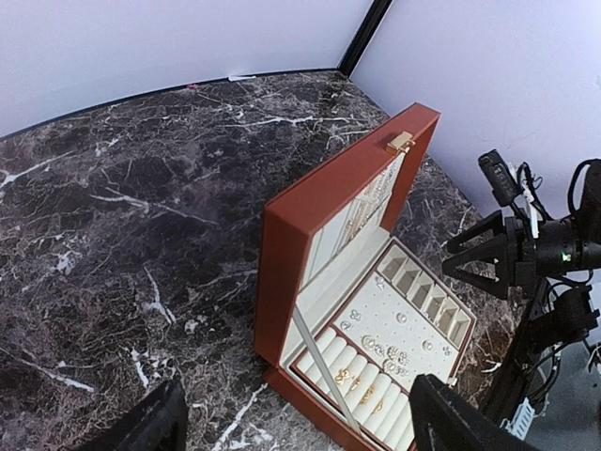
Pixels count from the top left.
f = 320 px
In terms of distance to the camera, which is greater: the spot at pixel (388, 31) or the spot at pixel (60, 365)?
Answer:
the spot at pixel (388, 31)
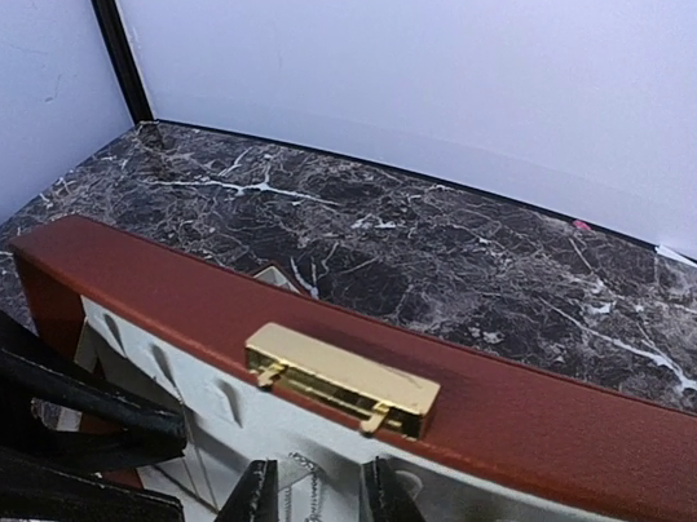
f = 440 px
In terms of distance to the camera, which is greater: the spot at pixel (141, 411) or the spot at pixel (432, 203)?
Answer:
the spot at pixel (432, 203)
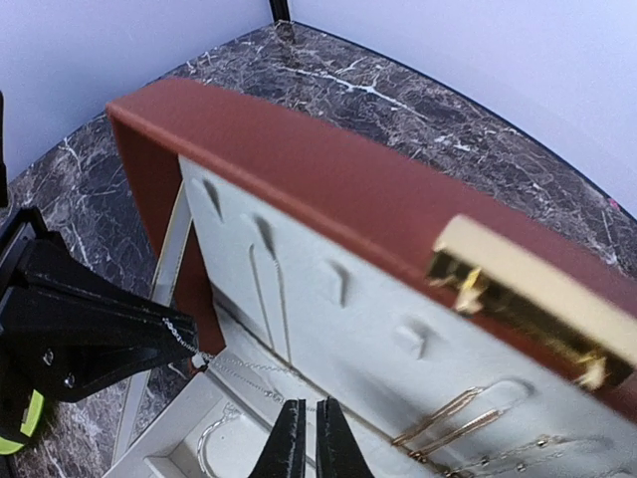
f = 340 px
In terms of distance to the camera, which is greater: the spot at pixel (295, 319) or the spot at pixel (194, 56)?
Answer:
the spot at pixel (194, 56)
